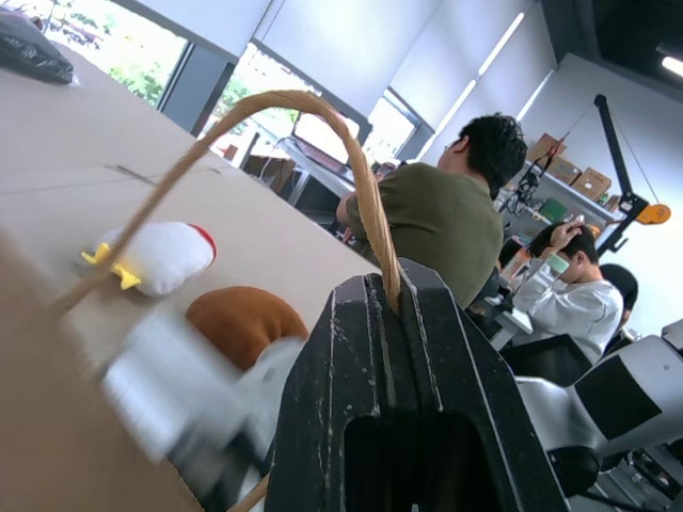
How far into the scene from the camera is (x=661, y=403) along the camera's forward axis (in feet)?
0.896

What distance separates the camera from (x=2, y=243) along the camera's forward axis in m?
0.271

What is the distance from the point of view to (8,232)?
28.4cm

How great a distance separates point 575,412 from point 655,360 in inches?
2.51

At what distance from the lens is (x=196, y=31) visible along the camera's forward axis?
46.21 inches

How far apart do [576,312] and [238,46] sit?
1.515 m

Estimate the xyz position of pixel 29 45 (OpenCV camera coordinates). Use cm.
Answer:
(-38.5, -26.2, 51.3)

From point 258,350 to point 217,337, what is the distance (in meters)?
0.029

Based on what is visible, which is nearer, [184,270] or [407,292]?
[407,292]

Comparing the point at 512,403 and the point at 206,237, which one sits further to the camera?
the point at 206,237

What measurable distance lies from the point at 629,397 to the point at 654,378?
0.068 ft

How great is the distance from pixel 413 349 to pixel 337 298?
0.058ft

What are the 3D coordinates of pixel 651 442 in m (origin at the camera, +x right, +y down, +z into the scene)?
(0.207, 0.124, 0.281)

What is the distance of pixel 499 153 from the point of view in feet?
3.394

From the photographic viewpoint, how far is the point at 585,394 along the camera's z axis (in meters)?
0.299

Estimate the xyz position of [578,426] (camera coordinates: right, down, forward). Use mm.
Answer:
(163, 116, 289)

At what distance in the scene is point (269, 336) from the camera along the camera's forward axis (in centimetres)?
30.1

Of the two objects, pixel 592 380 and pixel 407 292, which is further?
pixel 592 380

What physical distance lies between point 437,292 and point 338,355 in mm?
22

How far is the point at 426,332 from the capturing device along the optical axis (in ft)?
0.214

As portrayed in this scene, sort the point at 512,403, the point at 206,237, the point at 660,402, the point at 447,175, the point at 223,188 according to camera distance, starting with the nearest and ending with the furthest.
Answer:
the point at 512,403
the point at 660,402
the point at 206,237
the point at 223,188
the point at 447,175

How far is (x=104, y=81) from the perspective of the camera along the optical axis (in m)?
0.708

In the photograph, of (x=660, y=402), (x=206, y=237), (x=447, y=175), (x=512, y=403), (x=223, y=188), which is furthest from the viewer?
(x=447, y=175)
